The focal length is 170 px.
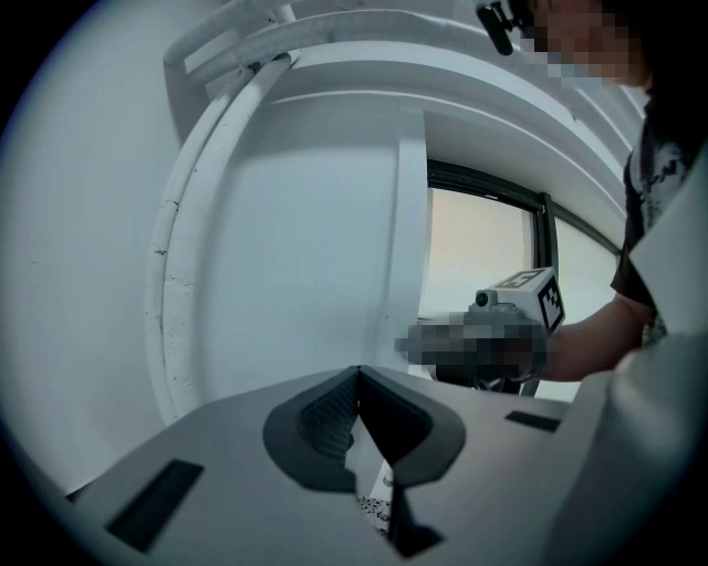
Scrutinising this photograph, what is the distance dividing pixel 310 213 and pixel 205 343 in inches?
26.47

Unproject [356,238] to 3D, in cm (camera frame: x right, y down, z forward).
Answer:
(0.8, -13.6, 48.1)

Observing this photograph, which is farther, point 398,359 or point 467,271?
point 467,271

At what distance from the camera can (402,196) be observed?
0.45m

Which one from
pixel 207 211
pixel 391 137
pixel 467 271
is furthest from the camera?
pixel 467 271

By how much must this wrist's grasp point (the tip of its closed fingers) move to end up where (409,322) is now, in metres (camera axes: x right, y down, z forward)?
(0.145, 0.051, 0.330)

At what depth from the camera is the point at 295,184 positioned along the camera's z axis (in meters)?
0.50

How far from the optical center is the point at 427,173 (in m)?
0.69

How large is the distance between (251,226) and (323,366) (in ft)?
1.75

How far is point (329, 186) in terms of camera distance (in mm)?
492

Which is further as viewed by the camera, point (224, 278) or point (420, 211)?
point (224, 278)

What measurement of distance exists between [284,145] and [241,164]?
0.20 m

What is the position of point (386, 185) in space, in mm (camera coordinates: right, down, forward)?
(101, -311, 472)

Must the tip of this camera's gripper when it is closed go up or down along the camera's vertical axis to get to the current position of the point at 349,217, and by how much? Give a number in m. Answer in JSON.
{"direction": "up", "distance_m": 0.257}

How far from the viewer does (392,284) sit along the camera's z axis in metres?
0.45

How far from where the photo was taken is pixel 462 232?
74.8cm

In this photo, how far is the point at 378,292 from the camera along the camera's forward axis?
0.47 m

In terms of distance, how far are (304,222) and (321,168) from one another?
0.20m

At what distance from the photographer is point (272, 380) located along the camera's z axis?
0.50 m

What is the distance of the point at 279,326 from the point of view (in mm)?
503

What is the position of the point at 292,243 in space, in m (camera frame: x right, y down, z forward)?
(-0.194, -0.128, 0.502)

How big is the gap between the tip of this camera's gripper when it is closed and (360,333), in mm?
376

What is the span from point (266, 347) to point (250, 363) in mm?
103

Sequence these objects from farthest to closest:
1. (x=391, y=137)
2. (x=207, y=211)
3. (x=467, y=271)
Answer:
1. (x=467, y=271)
2. (x=391, y=137)
3. (x=207, y=211)

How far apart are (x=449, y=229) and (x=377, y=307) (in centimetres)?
61.1

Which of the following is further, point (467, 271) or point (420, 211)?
point (467, 271)

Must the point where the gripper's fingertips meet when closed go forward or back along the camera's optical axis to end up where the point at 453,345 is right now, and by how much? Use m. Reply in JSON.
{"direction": "forward", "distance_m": 0.022}
